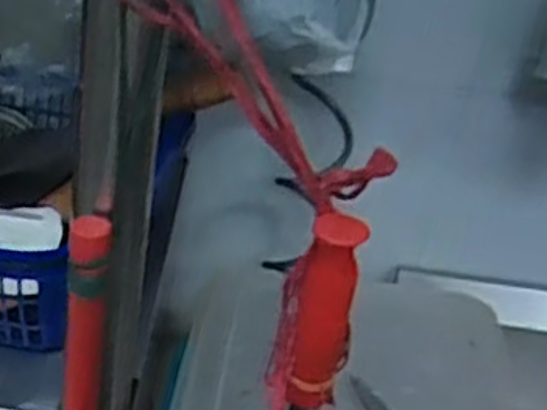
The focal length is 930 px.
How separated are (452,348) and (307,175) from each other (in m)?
0.690

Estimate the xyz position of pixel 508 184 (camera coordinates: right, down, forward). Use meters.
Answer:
(0.235, -0.018, 1.039)

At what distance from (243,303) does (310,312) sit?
517mm

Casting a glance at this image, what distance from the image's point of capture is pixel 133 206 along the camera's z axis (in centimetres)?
54.6

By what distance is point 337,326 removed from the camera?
454 mm

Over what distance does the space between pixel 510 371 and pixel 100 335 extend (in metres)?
0.666

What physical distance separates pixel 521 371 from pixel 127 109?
745mm

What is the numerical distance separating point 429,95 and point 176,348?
1.427 feet

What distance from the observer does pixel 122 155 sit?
0.517 m

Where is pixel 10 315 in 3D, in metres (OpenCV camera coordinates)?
(-0.187, 0.078, 0.645)

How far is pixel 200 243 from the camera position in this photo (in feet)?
3.760

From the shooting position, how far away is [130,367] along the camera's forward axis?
2.006 feet

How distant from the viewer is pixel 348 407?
31.03 inches

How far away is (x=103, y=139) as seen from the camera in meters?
0.520

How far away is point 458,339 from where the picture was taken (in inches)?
43.22

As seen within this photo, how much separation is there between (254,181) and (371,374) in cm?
24.8

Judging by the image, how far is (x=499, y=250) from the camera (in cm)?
110.4

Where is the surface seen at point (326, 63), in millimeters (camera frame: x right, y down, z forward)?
(43, -126, 880)
